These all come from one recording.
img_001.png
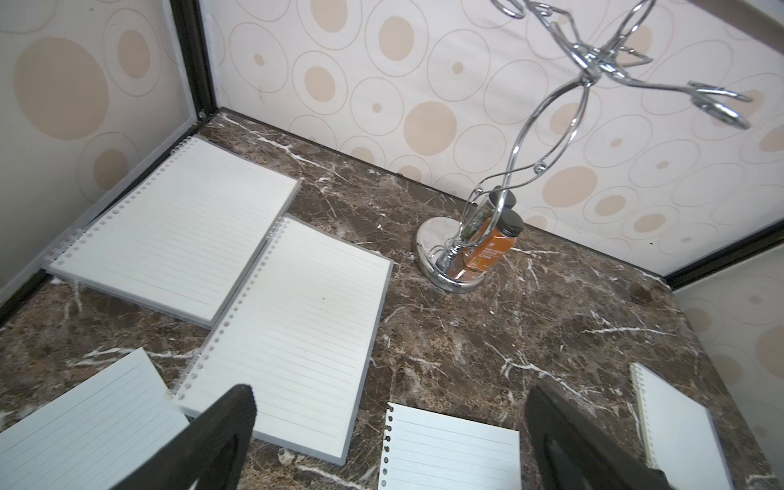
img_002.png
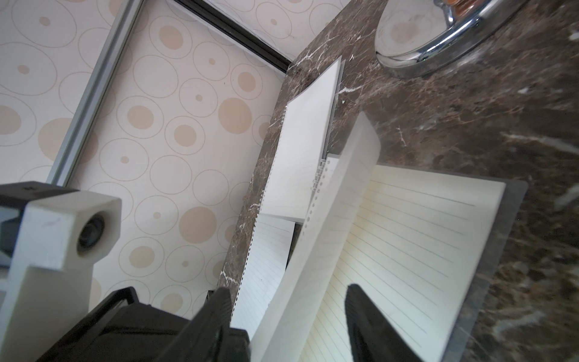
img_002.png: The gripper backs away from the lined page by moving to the left.
